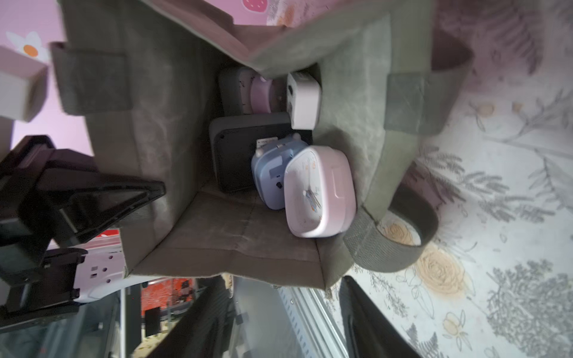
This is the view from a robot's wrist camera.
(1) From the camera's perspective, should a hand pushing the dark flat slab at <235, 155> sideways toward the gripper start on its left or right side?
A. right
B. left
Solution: B.
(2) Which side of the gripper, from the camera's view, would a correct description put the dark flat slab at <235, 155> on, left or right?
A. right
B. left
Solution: B.
